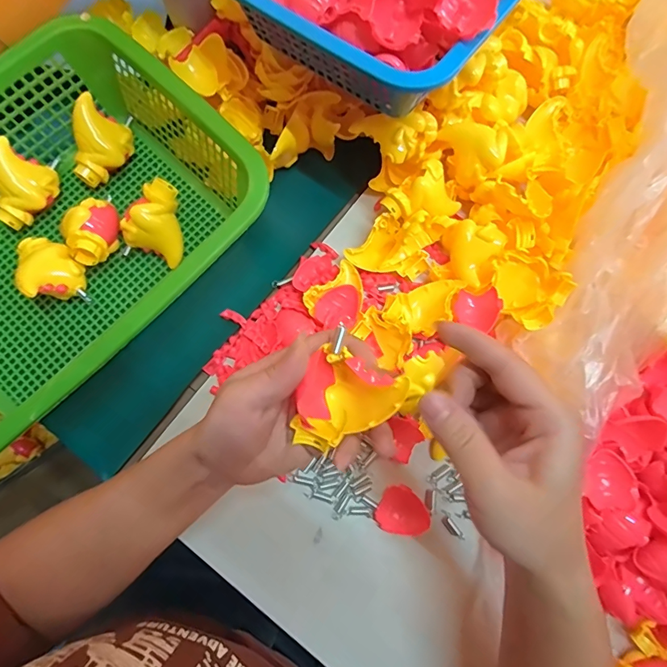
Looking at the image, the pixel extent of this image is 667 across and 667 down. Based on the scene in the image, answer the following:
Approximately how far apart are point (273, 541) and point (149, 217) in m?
0.31

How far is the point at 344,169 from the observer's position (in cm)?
46.2

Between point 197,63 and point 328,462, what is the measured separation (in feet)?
1.26

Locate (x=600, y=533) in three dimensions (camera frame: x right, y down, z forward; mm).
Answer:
(211, 158, 341)

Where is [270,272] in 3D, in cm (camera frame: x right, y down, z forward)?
(-6.9, -6.6, 47.5)

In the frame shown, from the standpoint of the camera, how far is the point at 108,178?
0.43 meters

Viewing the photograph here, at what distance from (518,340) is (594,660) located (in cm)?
21.3

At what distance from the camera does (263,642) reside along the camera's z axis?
14.23 inches

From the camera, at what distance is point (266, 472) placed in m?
0.28

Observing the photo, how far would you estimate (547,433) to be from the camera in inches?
8.28

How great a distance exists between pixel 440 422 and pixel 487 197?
267 mm

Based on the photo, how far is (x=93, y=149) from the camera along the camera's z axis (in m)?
0.41

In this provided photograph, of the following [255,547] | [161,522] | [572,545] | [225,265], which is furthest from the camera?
[225,265]

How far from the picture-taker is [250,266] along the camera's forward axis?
0.46 meters

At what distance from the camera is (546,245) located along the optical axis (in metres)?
0.38

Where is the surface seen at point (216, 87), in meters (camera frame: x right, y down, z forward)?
(-0.109, -0.229, 0.402)

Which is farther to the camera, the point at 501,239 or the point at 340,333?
the point at 501,239

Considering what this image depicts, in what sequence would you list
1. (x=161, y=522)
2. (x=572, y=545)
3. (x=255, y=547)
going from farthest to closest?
1. (x=255, y=547)
2. (x=161, y=522)
3. (x=572, y=545)

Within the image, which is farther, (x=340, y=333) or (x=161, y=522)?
(x=161, y=522)

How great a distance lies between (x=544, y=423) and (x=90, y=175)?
0.44m

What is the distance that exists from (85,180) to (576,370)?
468mm

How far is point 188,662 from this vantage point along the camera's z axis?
0.927 ft

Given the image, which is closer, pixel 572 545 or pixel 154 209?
pixel 572 545
